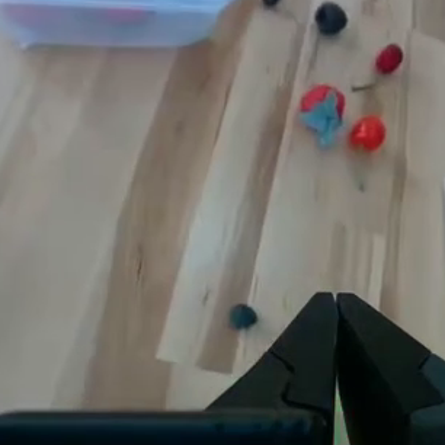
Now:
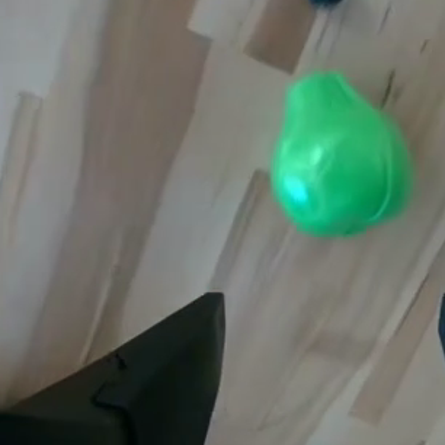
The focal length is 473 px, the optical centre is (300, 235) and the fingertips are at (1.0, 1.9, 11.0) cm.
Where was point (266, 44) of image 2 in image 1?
[210, 358]
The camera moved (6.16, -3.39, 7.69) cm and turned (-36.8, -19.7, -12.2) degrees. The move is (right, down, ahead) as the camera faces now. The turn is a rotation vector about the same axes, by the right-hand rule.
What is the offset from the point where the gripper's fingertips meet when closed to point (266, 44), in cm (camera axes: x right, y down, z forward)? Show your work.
Same point in image 1: (210, 358)
Lens distortion: small
With the camera's turn undone = (210, 358) rotated by (36.8, 19.7, 12.2) degrees = (389, 36)
Parallax in x = 389 - 266 = 123 px
Pixels from centre = 389 - 300 = 89 px
Depth = (focal length · move right - pixels from centre · move ahead) / parallax = (473 · 6.16 - 89 · 7.69) / 123 = (2913.68 - 684.41) / 123 = 2229.27 / 123 = 18.1 cm
Right of the camera = (x - centre x) · depth / focal length = (266 - 300) · 18.1 / 473 = -1.3 cm
Down from the camera = (y - centre y) · depth / focal length = (44 - 235) · 18.1 / 473 = -7.3 cm
From the fingertips = (right, down, depth) - fingertips = (-1.3, -7.3, 18.1) - (1.0, 1.9, 11.0) = (-2.3, -9.2, 7.1) cm
Between the fingers? no
